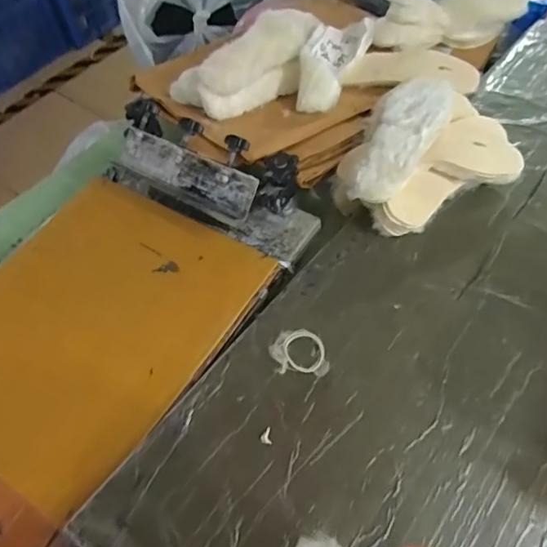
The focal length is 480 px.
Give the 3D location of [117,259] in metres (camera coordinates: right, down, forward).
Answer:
(-0.226, -0.021, 0.694)

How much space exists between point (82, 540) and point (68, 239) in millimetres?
409

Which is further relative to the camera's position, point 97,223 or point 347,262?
point 97,223

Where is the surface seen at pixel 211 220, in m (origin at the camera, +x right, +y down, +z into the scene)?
(-0.100, -0.085, 0.775)

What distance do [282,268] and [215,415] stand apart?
21.8 centimetres

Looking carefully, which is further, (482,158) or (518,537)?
(482,158)

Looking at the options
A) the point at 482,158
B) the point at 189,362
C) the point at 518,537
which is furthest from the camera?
the point at 482,158

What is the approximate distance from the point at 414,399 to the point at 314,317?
0.499 feet

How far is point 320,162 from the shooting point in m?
0.709

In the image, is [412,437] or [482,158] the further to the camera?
[482,158]

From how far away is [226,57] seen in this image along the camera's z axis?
0.746 meters

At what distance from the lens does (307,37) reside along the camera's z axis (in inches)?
32.27

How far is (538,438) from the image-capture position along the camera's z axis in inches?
20.72

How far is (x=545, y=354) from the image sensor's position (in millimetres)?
578

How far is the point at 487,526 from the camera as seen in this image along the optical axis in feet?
1.592

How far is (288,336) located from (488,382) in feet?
0.789

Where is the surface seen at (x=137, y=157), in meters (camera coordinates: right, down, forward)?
(-0.206, -0.175, 0.727)

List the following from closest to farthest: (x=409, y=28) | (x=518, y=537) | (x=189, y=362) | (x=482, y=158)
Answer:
(x=518, y=537), (x=189, y=362), (x=482, y=158), (x=409, y=28)

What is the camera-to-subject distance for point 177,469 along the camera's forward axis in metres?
0.517

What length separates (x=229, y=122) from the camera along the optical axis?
0.760m

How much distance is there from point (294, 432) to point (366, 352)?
0.430 feet

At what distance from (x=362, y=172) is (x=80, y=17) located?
2.098 meters

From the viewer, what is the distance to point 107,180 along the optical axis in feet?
2.523
